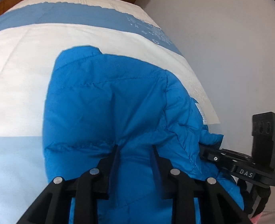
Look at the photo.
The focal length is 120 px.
foreground pick, the point at [181, 136] vs the point at [151, 183]: the point at [151, 183]
the bright blue quilted jacket at [104, 108] camera depth: 4.7 inches
real distance the point at [181, 136] to the bright blue quilted jacket at [104, 108]: 3.7 inches
measured depth of the point at [45, 155]: 3.4 inches
deeper object, the point at [152, 186] vs the point at [110, 89]: the point at [110, 89]
distance camera to the point at [135, 157]: 4.6 inches
the point at [116, 207] z distance from camera: 3.0 inches
3D dist the point at [151, 183] to the point at [45, 155]: 4.1 inches
